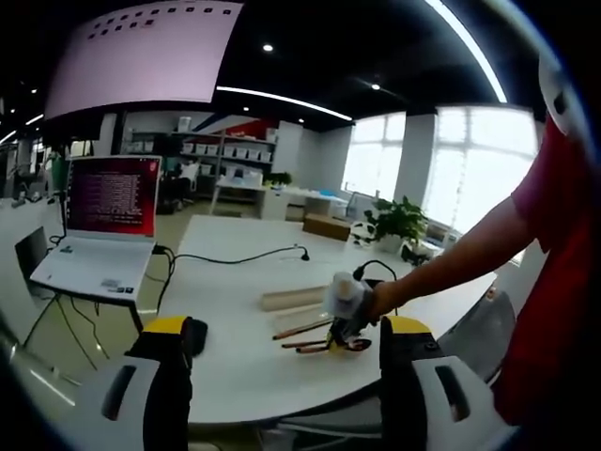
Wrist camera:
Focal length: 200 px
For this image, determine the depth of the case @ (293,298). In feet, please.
1.8 ft
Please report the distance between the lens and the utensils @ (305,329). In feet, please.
1.5 ft
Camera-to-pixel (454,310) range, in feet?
1.9 ft
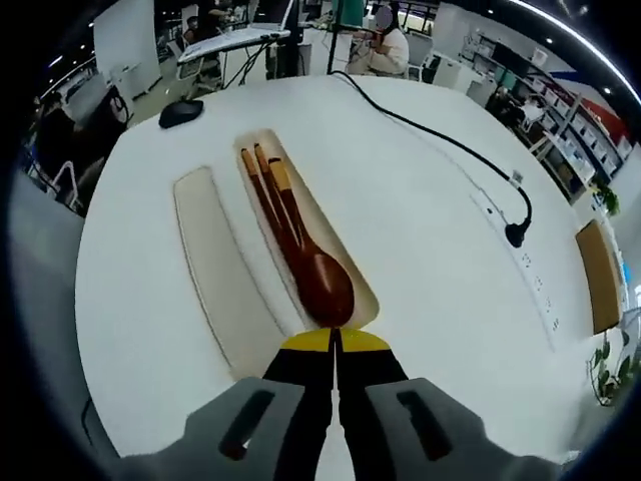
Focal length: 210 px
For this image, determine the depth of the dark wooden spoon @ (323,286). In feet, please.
0.5 ft
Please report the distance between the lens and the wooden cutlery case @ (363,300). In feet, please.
0.5 ft
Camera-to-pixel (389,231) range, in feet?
0.7 ft
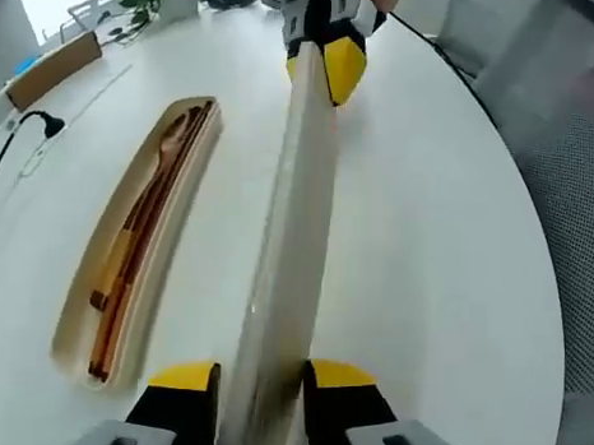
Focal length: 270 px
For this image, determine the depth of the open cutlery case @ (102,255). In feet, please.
0.5 ft
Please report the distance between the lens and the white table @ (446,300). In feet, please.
0.4 ft
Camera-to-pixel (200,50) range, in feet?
1.2 ft
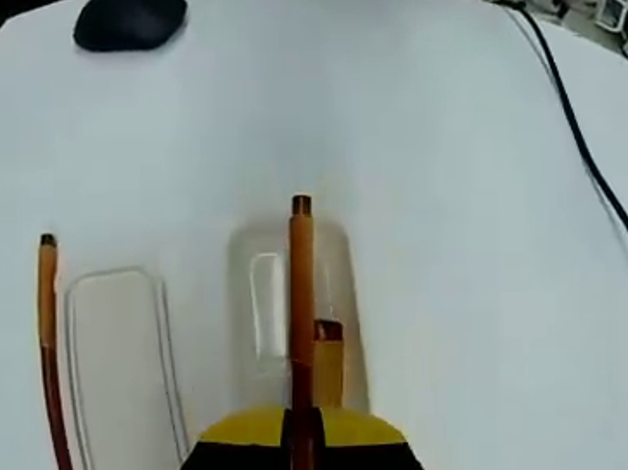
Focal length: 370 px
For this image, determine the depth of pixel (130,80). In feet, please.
0.7 ft
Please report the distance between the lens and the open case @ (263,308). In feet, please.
0.5 ft
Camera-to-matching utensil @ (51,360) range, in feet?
0.5 ft
